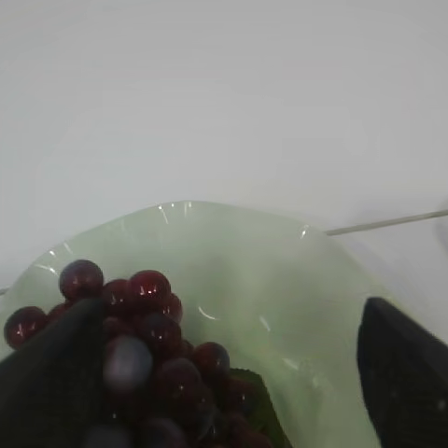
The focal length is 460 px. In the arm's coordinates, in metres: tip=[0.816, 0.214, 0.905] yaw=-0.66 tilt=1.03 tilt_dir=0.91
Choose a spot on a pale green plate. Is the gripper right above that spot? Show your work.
Pale green plate: at (278, 281)
Going straight down, the gripper lands at: (224, 443)
Error right in the image ≈ 0.029 m
Error up in the image ≈ 0.077 m
Image right, in the arm's axes = (cos(yaw), sin(yaw)) = (cos(-0.66), sin(-0.66)) = (0.790, -0.613)
Image up, in the arm's axes = (-sin(yaw), cos(yaw)) = (0.613, 0.790)
Move = error right * image right + error up * image up = 0.029 * (0.790, -0.613) + 0.077 * (0.613, 0.790) = (0.070, 0.043) m
Target = tip + move = (0.816, 0.214) + (0.070, 0.043) = (0.886, 0.257) m
Length of the move = sqrt(0.070^2 + 0.043^2) = 0.082 m
Lined up (within 0.02 m)? 0.082 >= 0.02, so no
